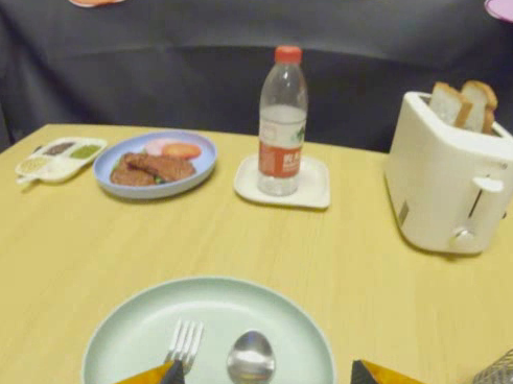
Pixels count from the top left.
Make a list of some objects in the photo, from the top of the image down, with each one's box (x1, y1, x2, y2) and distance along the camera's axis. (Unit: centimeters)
1. plastic bottle: [258, 46, 308, 196]; 38.2 cm
2. bread slice: [461, 80, 497, 134]; 34.0 cm
3. bread slice: [428, 81, 472, 127]; 35.9 cm
4. blue plate: [93, 130, 217, 199]; 48.1 cm
5. brown meat piece: [110, 152, 156, 186]; 47.1 cm
6. brown meat piece: [129, 153, 195, 183]; 47.6 cm
7. white square plate: [234, 154, 330, 209]; 48.8 cm
8. silver fork: [165, 319, 204, 375]; 26.2 cm

